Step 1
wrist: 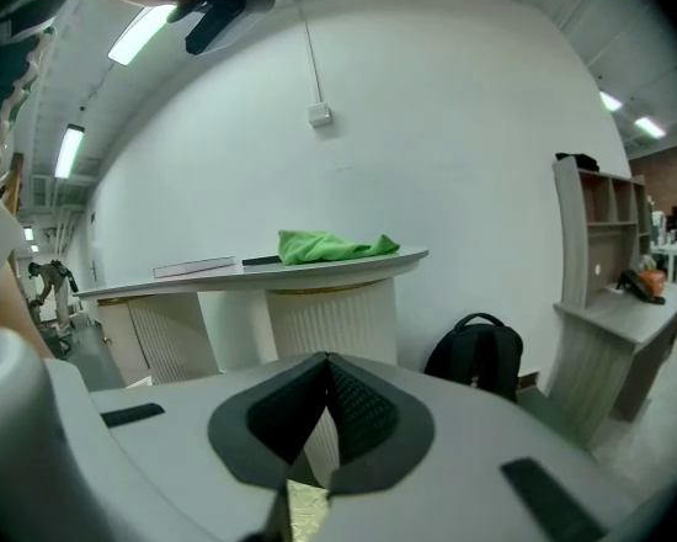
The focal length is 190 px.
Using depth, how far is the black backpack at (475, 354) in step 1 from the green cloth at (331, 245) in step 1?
About 51.8 cm.

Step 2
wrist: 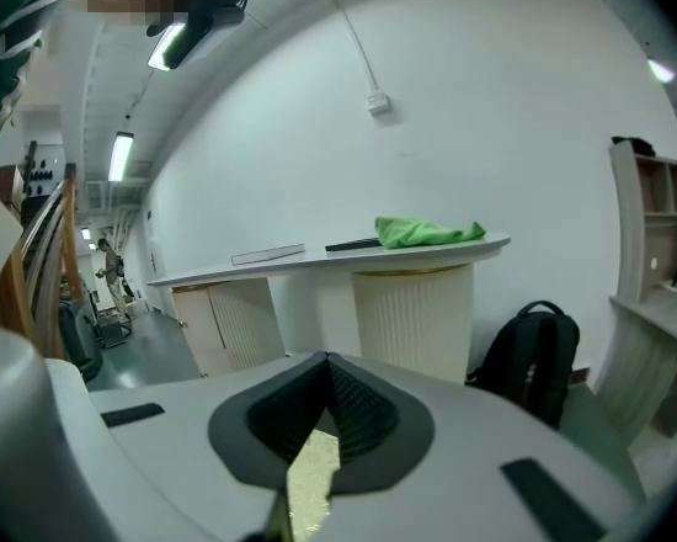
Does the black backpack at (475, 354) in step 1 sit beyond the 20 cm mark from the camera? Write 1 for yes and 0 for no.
1

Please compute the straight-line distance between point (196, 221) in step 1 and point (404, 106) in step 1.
Straight line: 111.9 cm.

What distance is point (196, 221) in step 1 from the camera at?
82.2 cm, roughly.

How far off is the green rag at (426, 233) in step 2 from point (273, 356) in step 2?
Roughly 73.1 cm.

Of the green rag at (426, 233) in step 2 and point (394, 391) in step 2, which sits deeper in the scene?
The more distant is the green rag at (426, 233) in step 2.

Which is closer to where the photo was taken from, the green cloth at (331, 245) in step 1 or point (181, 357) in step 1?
Looks like the green cloth at (331, 245) in step 1.

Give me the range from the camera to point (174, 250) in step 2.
169.5 cm or so.

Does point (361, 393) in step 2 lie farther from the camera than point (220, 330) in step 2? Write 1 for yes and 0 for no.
0

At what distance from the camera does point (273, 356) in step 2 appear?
Roughly 71.2 cm from the viewpoint.

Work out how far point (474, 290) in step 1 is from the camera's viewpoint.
Roughly 61.4 cm from the viewpoint.

